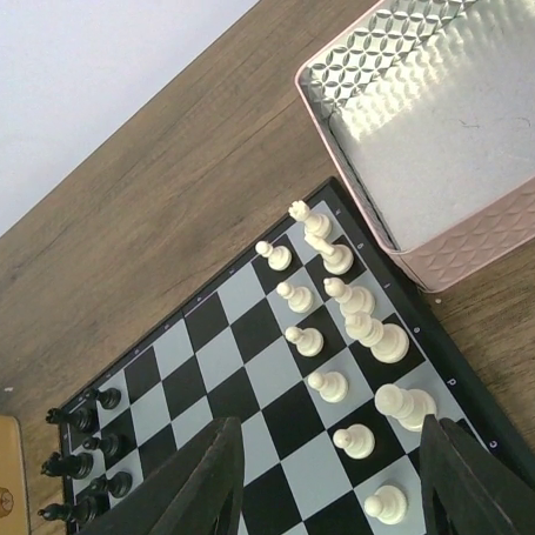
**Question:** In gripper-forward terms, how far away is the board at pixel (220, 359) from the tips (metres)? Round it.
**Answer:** 0.17 m

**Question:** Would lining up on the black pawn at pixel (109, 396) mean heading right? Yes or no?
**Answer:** no

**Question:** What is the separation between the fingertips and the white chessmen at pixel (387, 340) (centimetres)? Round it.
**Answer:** 13 cm

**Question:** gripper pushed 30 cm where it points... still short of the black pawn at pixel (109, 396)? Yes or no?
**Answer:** no

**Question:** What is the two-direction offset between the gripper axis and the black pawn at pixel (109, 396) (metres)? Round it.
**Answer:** left by 0.15 m, down by 0.14 m

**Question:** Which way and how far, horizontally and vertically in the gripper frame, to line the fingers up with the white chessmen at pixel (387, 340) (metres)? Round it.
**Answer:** right by 0.03 m, down by 0.05 m

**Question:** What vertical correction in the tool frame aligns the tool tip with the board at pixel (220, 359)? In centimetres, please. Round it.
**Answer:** down by 10 cm

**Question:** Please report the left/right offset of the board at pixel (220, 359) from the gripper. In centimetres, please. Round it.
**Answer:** left by 7 cm

